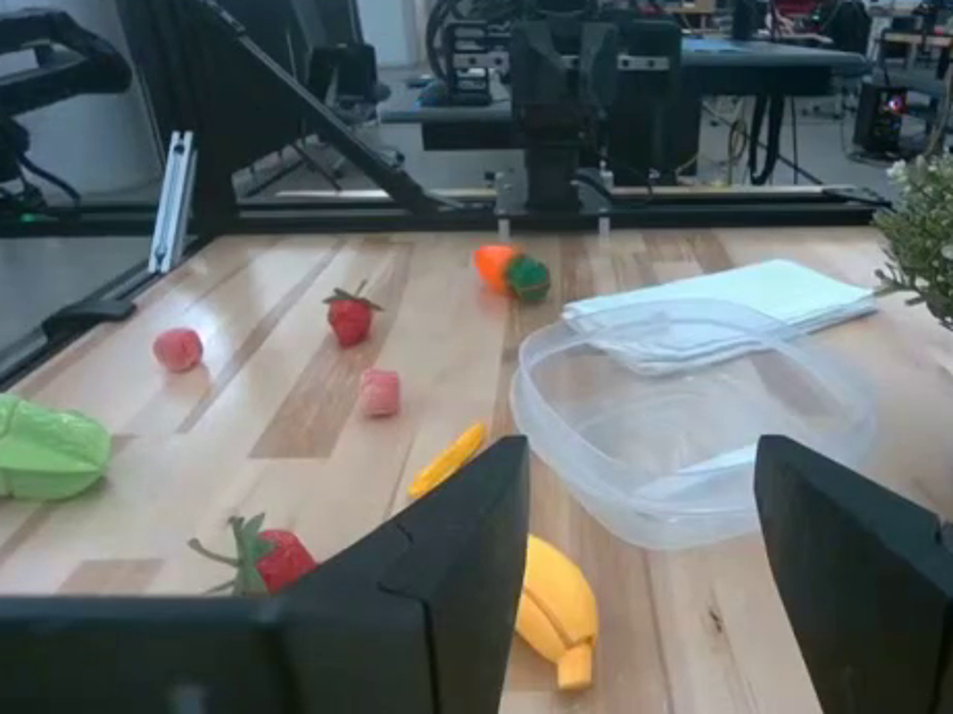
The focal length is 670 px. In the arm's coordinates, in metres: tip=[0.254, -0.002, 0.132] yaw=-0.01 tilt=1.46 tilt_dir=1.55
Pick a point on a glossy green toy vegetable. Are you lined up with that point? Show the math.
Glossy green toy vegetable: at (34, 445)
Where the gripper would land, going straight down: below the picture
Gap right in the picture ≈ -0.274 m
Gap up in the picture ≈ 0.180 m
Picture right, in the arm's axes = (cos(yaw), sin(yaw)) = (cos(-0.01), sin(-0.01)) = (1.000, -0.010)
Picture up, in the arm's axes = (-sin(yaw), cos(yaw)) = (0.010, 1.000)
Move = gap right × picture right + gap up × picture up = -0.274 × (1.000, -0.010) + 0.180 × (0.010, 1.000) = (-0.272, 0.183) m
Target = tip + move = (0.254, -0.002) + (-0.272, 0.183) = (-0.018, 0.181) m
Distance to move = √((-0.272)² + 0.183²) = 0.328 m
Lined up (within 0.02 m)? 0.328 ≥ 0.02, so no
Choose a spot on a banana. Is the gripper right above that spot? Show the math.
Banana: at (559, 603)
Where the gripper would land, going straight down: below the picture
Gap right in the picture ≈ -0.014 m
Gap up in the picture ≈ 0.089 m
Picture right, in the arm's axes = (cos(yaw), sin(yaw)) = (cos(-0.01), sin(-0.01)) = (1.000, -0.010)
Picture up, in the arm's axes = (-sin(yaw), cos(yaw)) = (0.010, 1.000)
Move = gap right × picture right + gap up × picture up = -0.014 × (1.000, -0.010) + 0.089 × (0.010, 1.000) = (-0.013, 0.089) m
Target = tip + move = (0.254, -0.002) + (-0.013, 0.089) = (0.241, 0.087) m
Distance to move = √((-0.013)² + 0.089²) = 0.090 m
Lined up (within 0.02 m)? 0.090 ≥ 0.02, so no
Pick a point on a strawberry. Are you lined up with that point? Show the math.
Strawberry: at (352, 309)
Where the gripper would land, going straight down: below the picture
Gap right in the picture ≈ -0.170 m
Gap up in the picture ≈ 0.353 m
Picture right, in the arm's axes = (cos(yaw), sin(yaw)) = (cos(-0.01), sin(-0.01)) = (1.000, -0.010)
Picture up, in the arm's axes = (-sin(yaw), cos(yaw)) = (0.010, 1.000)
Move = gap right × picture right + gap up × picture up = -0.170 × (1.000, -0.010) + 0.353 × (0.010, 1.000) = (-0.166, 0.355) m
Target = tip + move = (0.254, -0.002) + (-0.166, 0.355) = (0.088, 0.353) m
Distance to move = √((-0.166)² + 0.355²) = 0.392 m
Lined up (within 0.02 m)? 0.392 ≥ 0.02, so no
